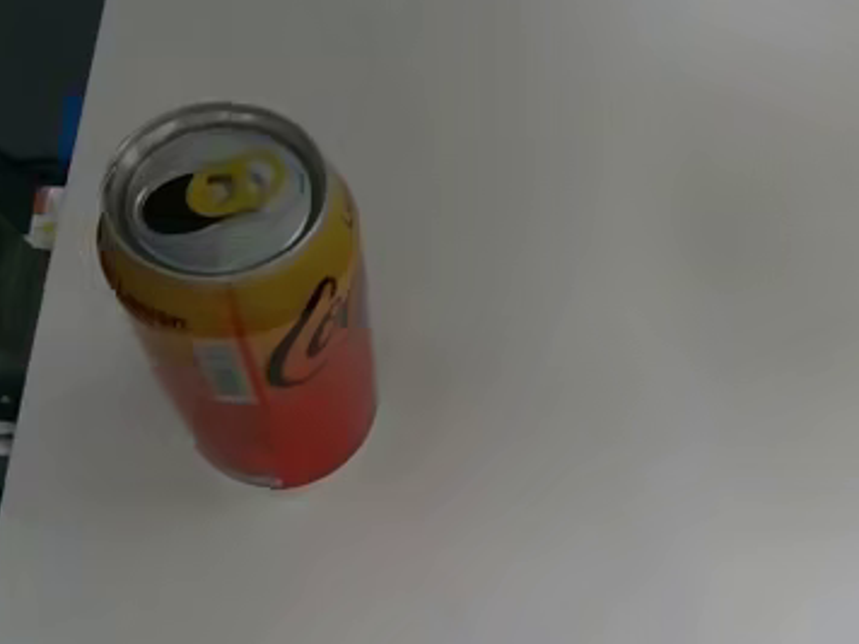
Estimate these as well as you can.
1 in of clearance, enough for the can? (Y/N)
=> N
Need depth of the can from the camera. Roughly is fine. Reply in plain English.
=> The depth is 9 in.
